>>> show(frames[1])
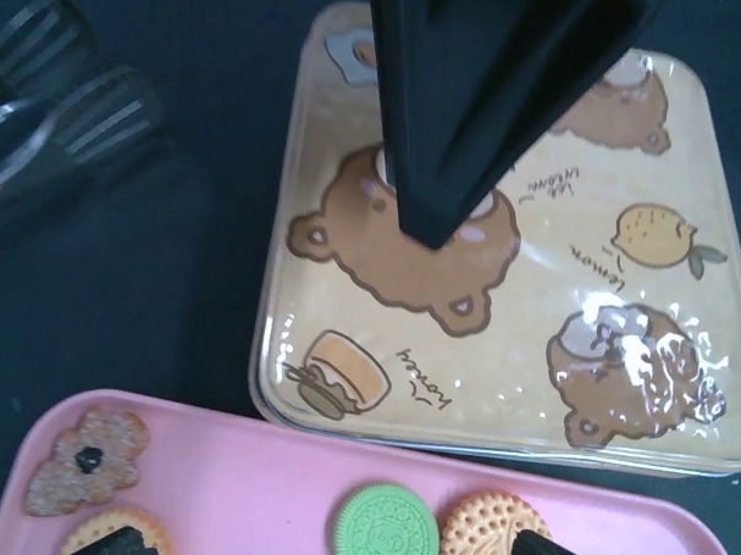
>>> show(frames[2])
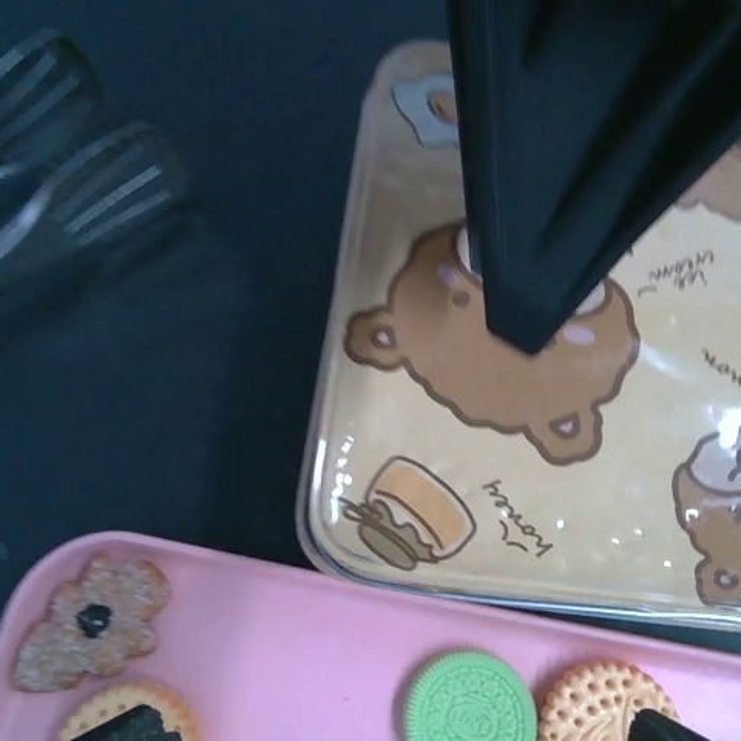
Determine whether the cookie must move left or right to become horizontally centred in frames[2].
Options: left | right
right
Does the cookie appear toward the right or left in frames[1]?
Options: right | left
left
